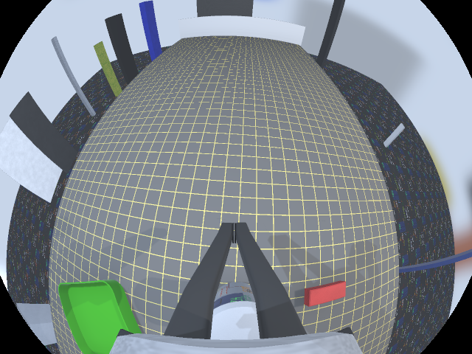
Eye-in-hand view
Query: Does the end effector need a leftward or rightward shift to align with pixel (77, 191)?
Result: left
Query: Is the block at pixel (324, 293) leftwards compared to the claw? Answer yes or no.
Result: No
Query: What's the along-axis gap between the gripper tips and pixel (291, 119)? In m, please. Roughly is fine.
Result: 0.25
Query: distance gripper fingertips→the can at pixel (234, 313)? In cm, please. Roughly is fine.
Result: 8
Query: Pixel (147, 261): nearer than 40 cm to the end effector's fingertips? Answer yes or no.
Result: Yes
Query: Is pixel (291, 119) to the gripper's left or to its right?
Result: right
